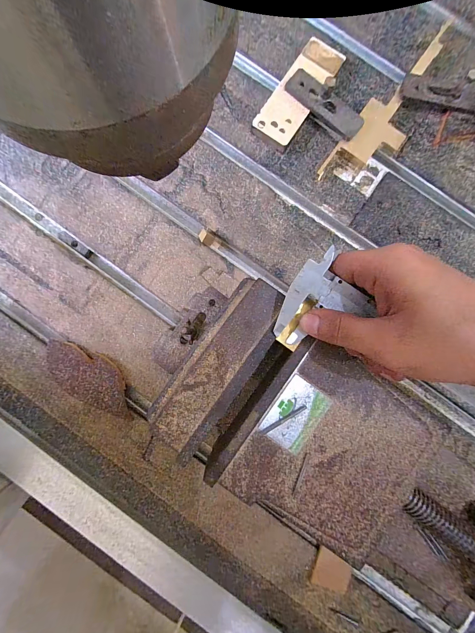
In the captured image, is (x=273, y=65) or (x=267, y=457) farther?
(x=273, y=65)

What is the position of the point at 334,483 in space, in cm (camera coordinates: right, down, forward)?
(7.1, 12.4, 21.0)

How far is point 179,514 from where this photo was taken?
307 mm

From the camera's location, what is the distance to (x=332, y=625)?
0.299 meters

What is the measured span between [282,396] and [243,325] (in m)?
0.061

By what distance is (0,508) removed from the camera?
0.344m

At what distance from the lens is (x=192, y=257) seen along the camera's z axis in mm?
328

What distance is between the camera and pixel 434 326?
0.143 meters

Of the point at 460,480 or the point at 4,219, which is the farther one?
the point at 4,219

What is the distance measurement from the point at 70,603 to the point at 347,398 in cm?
95.2

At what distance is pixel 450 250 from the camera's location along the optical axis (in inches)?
13.00

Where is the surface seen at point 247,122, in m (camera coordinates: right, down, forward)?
(0.012, -0.232, 0.341)

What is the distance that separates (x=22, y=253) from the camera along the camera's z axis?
325 mm

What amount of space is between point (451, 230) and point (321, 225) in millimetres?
150

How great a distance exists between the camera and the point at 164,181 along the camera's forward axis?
0.333 meters

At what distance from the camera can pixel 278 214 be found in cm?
33.4

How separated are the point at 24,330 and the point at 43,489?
0.581 ft

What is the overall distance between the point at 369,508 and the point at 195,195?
342 mm

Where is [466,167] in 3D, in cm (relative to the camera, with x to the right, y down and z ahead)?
(27.2, -17.6, 33.7)

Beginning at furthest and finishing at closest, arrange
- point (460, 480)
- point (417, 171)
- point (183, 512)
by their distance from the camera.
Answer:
1. point (417, 171)
2. point (183, 512)
3. point (460, 480)

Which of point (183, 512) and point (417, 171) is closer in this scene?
point (183, 512)

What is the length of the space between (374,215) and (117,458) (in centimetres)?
40.0

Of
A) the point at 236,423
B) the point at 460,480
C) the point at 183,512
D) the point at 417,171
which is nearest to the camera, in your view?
the point at 236,423
